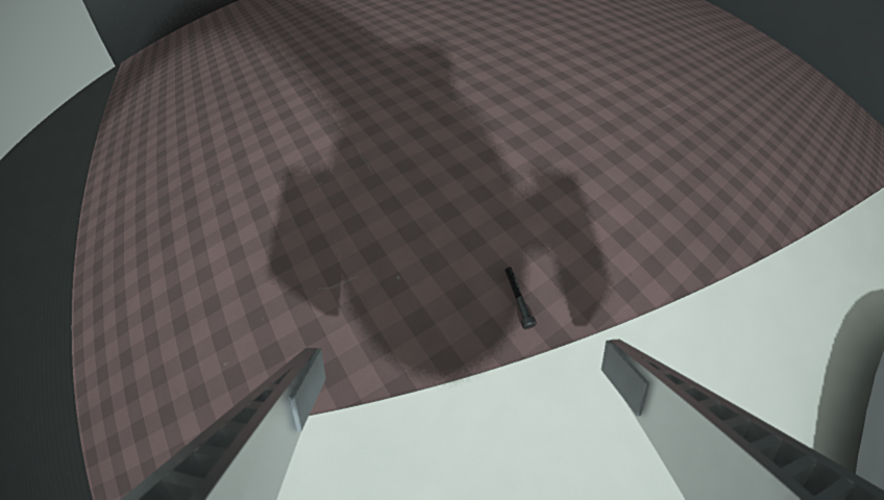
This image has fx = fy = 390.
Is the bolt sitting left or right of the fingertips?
right

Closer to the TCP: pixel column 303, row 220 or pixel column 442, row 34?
pixel column 303, row 220

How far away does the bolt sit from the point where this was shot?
143 mm

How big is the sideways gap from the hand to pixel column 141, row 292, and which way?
165 mm to the left

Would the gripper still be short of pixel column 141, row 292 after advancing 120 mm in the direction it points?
no

